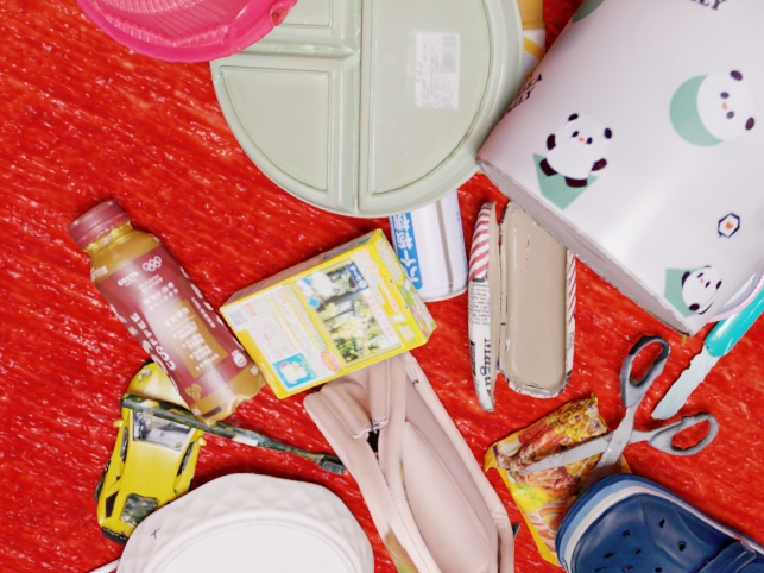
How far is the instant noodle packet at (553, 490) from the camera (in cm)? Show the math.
Endpoints: (485, 451), (559, 564)
True size ≈ 11.1 cm
Apparent size = √((559 - 485)² + (564 - 451)²) = 135 px
Focal length ≈ 1090 px
Distance = focal length × true size / apparent size = 1090 × 11.1 / 135 = 89.6 cm
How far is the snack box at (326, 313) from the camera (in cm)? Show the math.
Endpoints: (247, 353), (410, 281)
True size ≈ 13.2 cm
Apparent size = √((410 - 247)² + (353 - 281)²) = 178 px
Distance = focal length × true size / apparent size = 1090 × 13.2 / 178 = 80.8 cm
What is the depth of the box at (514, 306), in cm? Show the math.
Endpoints: (492, 201), (492, 411)
True size ≈ 15.8 cm
Apparent size = 411 - 201 = 210 px
Distance = focal length × true size / apparent size = 1090 × 15.8 / 210 = 82.0 cm
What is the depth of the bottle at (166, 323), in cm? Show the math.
Endpoints: (86, 211), (237, 406)
True size ≈ 18.1 cm
Apparent size = √((237 - 86)² + (406 - 211)²) = 247 px
Distance = focal length × true size / apparent size = 1090 × 18.1 / 247 = 79.9 cm
